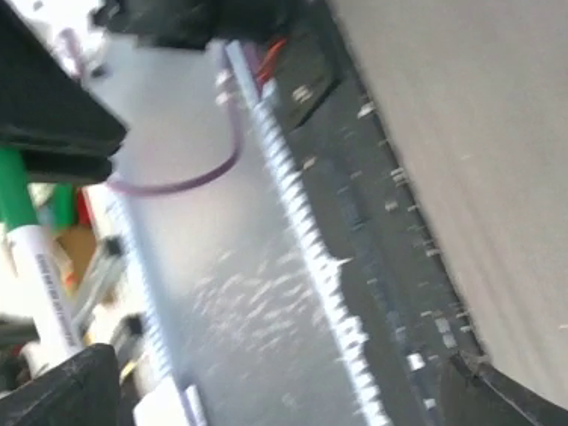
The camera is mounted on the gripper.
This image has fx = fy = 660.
The spot at pixel 384,275 lies at roughly 18.1 in from the camera.
Looking through the camera, the spot at pixel 236,268 is about 25.2 in away.
From the lens, the spot at pixel 154,133 is about 31.0 in away.
The spot at pixel 221,14 appears at a camera distance of 19.5 in.
